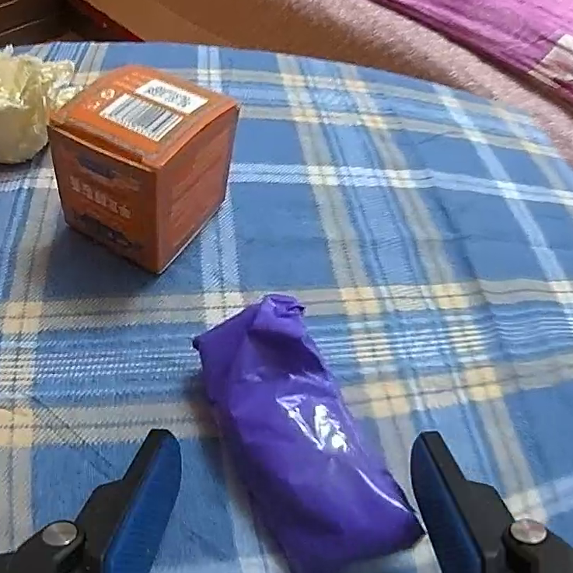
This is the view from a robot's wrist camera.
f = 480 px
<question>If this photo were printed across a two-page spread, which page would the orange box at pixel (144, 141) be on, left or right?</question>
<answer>left</answer>
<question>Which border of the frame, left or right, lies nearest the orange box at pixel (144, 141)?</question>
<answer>left</answer>
